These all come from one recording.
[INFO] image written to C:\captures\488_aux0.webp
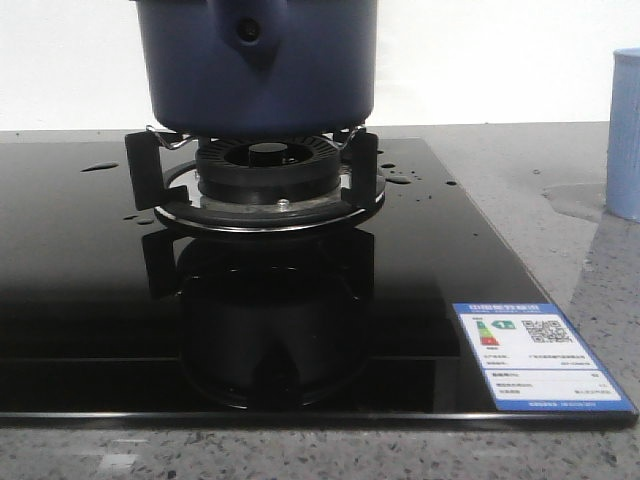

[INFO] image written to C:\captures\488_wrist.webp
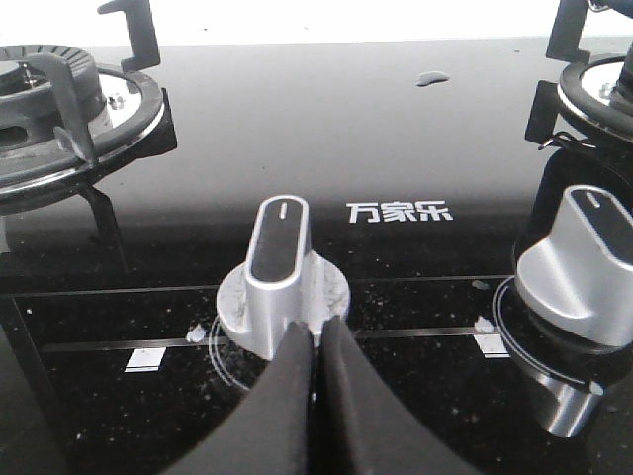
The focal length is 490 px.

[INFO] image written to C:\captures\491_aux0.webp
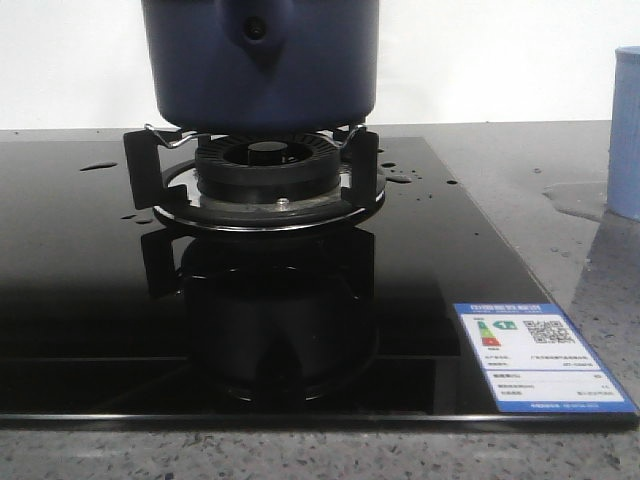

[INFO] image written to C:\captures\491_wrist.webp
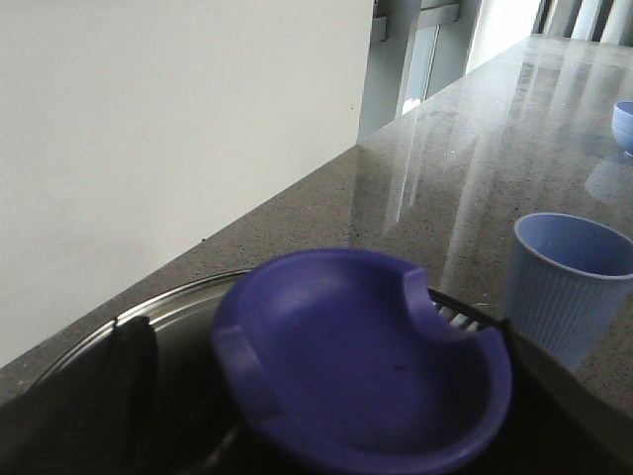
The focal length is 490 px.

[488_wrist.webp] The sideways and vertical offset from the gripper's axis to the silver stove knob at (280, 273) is 0.9cm to the left and 1.2cm up.
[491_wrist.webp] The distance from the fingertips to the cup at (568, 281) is 25.7cm.
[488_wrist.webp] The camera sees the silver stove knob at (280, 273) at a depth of 13.1cm.
